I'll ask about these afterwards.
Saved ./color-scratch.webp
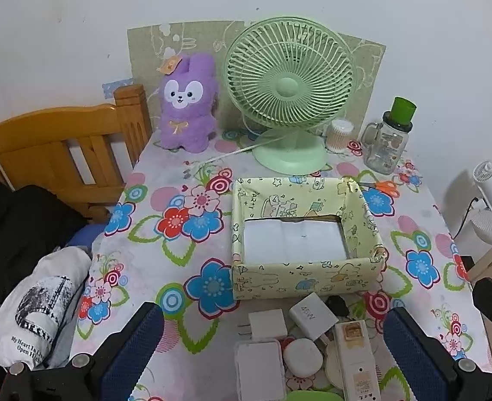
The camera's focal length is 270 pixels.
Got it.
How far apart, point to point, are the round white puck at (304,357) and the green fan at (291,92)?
roughly 0.380 m

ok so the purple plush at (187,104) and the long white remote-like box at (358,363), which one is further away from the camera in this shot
the purple plush

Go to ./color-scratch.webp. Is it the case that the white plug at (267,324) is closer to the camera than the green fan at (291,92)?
yes

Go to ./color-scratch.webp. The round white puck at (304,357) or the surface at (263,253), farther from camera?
the surface at (263,253)

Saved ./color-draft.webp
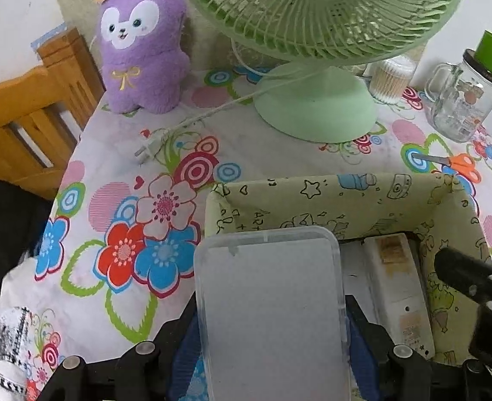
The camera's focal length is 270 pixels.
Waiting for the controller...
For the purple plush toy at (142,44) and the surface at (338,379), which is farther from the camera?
the purple plush toy at (142,44)

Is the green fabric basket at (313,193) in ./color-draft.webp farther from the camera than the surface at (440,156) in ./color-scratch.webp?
no

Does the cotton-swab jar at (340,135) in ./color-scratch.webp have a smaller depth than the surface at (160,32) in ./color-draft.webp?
no

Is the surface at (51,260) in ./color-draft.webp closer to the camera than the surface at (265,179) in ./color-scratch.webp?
yes

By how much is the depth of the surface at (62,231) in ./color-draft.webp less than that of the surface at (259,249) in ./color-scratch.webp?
0.150 m

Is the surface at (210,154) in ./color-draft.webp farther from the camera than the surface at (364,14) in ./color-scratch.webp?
no

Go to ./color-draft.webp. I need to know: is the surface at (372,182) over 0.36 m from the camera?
no

